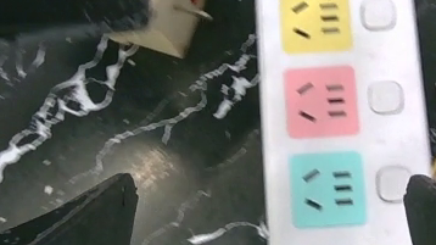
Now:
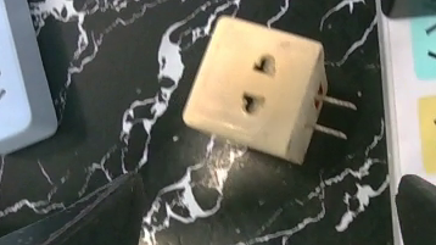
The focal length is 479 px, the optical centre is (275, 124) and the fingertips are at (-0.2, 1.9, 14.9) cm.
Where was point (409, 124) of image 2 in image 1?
[272, 13]
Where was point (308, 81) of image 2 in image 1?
out of view
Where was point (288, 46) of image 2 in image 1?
out of view
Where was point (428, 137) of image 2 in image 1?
[287, 22]
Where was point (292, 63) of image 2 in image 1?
out of view
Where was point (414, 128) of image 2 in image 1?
[276, 15]
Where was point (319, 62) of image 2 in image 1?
out of view
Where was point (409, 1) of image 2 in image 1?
out of view
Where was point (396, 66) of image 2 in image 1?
out of view
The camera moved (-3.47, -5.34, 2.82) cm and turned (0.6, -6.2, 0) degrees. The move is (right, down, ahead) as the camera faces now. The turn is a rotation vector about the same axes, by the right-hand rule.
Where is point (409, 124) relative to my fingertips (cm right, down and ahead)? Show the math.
Same point in image 1: (272, 13)
Lens distortion: small
Without the rotation = (272, 13) rotated by (-0.6, 6.2, 0) degrees = (324, 18)
Parallax in y = 18 - 124 = -106 px
Pixels from centre = 18 - 124 = -106 px
Depth = (focal length * move down - pixels from centre * move ahead) / parallax = (479 * (-5.34) - (-106) * 2.82) / (-106) = (-2557.86 - (-298.92)) / (-106) = -2258.94 / (-106) = 21.3 cm
Right of the camera = (x - centre x) * depth / focal length = (409 - 275) * 21.3 / 479 = 6.0 cm
Down from the camera = (y - centre y) * depth / focal length = (124 - 124) * 21.3 / 479 = 0.0 cm
Offset = (right, down, depth) - fingertips = (6.0, 0.0, 21.3) - (-0.2, 1.9, 14.9) = (6.2, -1.9, 6.4) cm
If I closed now, would that point be between the fingertips? no
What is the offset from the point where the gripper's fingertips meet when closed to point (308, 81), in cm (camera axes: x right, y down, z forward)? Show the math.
Same point in image 1: out of view, so can't triangulate
Depth ≈ 18.3 cm
Right of the camera = (x - centre x) * depth / focal length = (308 - 275) * 18.3 / 479 = 1.3 cm
Down from the camera = (y - centre y) * depth / focal length = (81 - 124) * 18.3 / 479 = -1.6 cm
Offset = (right, down, depth) - fingertips = (1.3, -1.6, 18.3) - (-0.2, 1.9, 14.9) = (1.5, -3.5, 3.4) cm
If I closed now, would that point be between the fingertips? no
